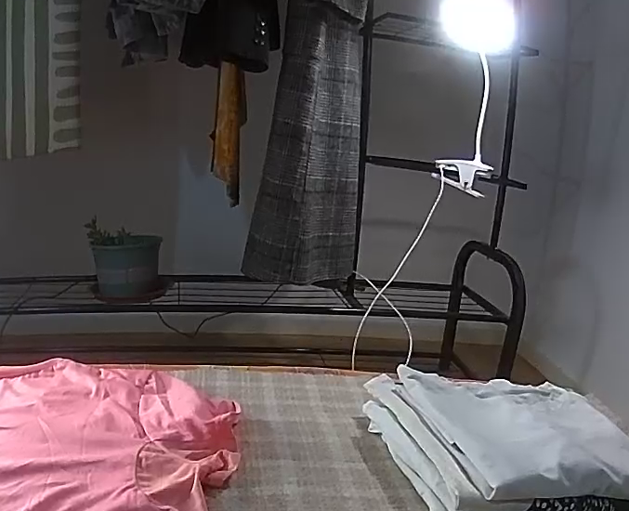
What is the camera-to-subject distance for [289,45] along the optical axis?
37.41 inches

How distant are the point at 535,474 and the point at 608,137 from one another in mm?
1184

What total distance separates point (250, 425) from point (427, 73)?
1.146 meters

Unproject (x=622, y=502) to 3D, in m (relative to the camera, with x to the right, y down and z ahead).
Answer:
(0.293, 0.195, 0.440)

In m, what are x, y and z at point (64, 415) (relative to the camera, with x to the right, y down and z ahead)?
(-0.235, 0.144, 0.489)

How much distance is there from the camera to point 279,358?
1.461m

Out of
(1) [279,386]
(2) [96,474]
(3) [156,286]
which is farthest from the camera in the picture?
(3) [156,286]

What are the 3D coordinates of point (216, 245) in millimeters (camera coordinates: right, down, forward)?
(-246, -27, 1453)

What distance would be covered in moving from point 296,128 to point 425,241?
72.1 centimetres

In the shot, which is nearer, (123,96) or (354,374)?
(354,374)

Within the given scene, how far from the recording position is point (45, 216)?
4.594ft

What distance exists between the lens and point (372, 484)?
44.2 cm

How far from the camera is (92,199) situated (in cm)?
139.7

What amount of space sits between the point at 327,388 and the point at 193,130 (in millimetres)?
938

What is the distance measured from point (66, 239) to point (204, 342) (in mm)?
466

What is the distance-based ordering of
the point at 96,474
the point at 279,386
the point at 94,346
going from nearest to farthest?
the point at 96,474
the point at 279,386
the point at 94,346

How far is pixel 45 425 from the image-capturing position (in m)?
0.470

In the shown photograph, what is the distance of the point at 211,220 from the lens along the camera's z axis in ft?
4.709

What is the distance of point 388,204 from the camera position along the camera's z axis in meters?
1.544

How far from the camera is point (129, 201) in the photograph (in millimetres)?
1404

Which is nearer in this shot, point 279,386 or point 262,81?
point 279,386

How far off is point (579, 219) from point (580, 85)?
1.218ft

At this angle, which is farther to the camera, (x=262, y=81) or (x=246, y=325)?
(x=246, y=325)
